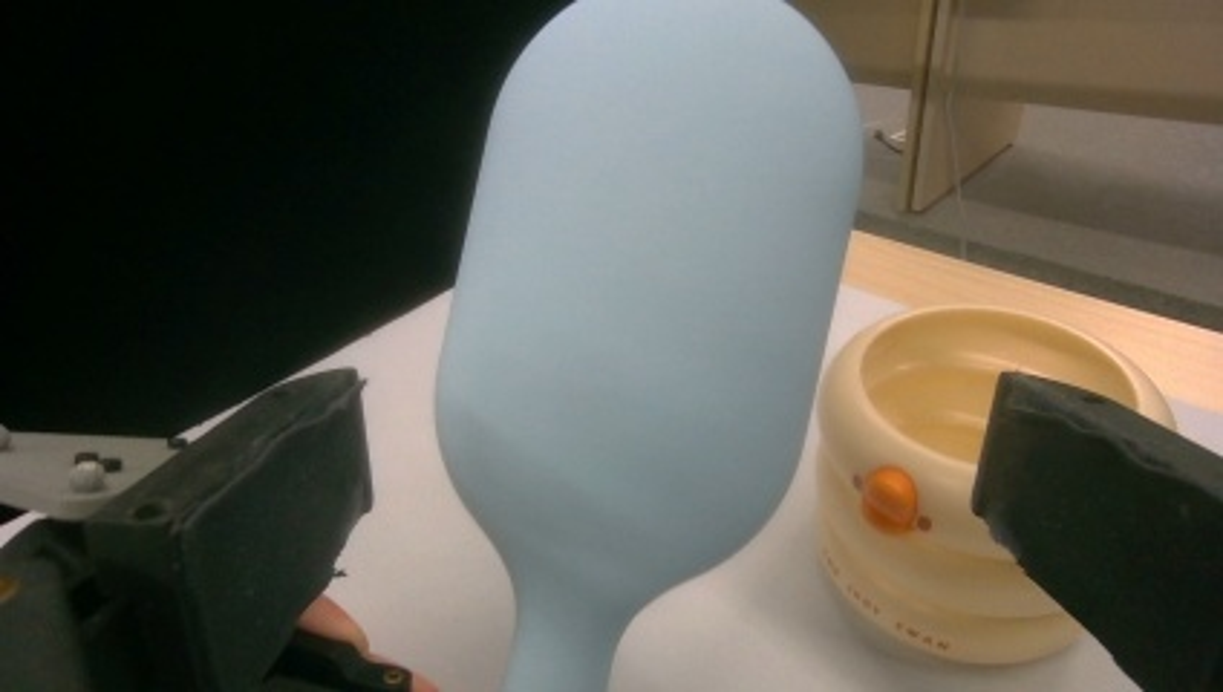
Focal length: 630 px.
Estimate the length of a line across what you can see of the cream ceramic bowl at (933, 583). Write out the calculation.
Physical span ≈ 12.9 cm
Edge pixels: (890, 639), (1035, 315)
Apparent span = sqrt((1035 - 890)^2 + (639 - 315)^2) = 355 px
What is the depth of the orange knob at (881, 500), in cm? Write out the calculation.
Physical span ≈ 1.5 cm
Edge pixels: (863, 500), (915, 500)
Apparent span = 915 - 863 = 52 px
Depth = focal length * physical span / apparent span = 630 * 1.5 / 52 = 18.2 cm
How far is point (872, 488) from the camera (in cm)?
19.1
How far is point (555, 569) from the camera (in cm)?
11.3
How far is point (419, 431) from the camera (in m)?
0.375
